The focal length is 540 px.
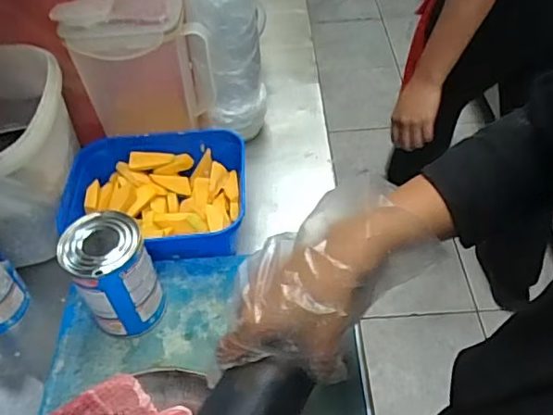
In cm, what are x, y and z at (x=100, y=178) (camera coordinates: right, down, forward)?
(-21.5, -3.6, 66.2)

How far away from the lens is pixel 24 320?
1.945ft

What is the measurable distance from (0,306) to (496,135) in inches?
19.39

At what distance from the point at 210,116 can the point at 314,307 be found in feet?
1.270

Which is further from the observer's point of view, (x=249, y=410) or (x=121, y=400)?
(x=121, y=400)

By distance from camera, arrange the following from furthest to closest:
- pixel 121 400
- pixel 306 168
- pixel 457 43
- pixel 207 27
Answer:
pixel 457 43 → pixel 306 168 → pixel 207 27 → pixel 121 400

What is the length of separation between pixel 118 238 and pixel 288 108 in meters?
0.386

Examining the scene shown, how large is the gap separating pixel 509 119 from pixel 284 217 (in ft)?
1.039

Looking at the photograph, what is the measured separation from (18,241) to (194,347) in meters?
0.230

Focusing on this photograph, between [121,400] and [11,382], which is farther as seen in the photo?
[11,382]

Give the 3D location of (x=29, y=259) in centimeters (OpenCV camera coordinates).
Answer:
(-27.9, 5.9, 61.2)

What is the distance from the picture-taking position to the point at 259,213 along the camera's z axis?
66.0cm

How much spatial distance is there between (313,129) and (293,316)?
443mm

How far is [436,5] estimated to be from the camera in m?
1.079

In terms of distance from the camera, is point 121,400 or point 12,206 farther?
point 12,206

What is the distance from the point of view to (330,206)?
394mm

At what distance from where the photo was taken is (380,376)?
4.527ft

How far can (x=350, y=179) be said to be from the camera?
6.229ft

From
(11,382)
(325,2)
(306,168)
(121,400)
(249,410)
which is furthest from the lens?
(325,2)

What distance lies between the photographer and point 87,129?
2.379 ft

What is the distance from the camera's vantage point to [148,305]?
0.523 metres

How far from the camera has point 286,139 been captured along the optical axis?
2.488ft

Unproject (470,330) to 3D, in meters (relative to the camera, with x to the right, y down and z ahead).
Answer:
(0.504, 0.319, 1.410)
